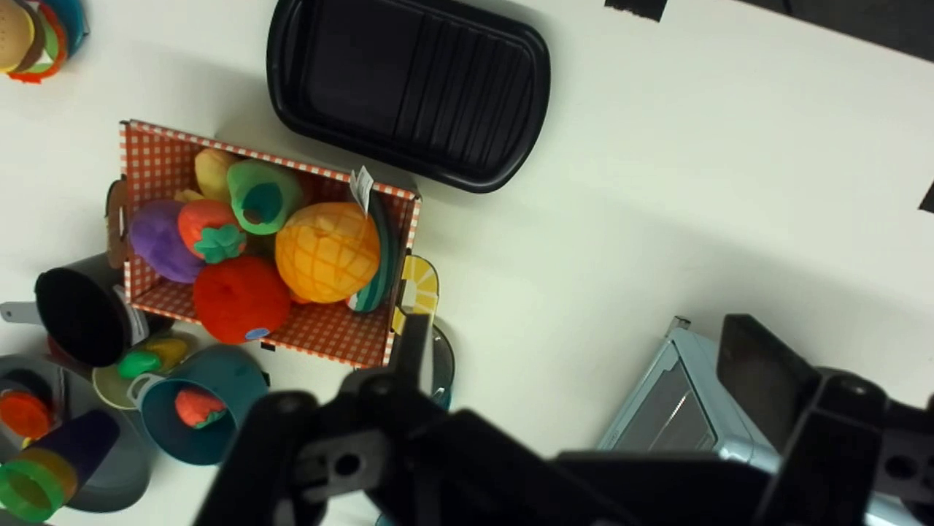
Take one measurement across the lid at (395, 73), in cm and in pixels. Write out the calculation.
Physical size ≈ 25.8 cm
Edges: (270, 32), (542, 123)
Size in pixels = √((542 - 270)² + (123 - 32)²) = 287 px
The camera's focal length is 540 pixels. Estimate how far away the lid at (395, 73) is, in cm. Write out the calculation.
Distance from the camera = focal length · physical size / size in pixels = 540 · 25.8 / 287 = 48.5 cm
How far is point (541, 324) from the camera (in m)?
0.572
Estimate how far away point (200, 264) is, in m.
0.471
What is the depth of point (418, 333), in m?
0.141
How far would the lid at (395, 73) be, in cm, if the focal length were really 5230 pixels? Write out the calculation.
Distance from the camera = focal length · physical size / size in pixels = 5230 · 25.8 / 287 = 470.2 cm
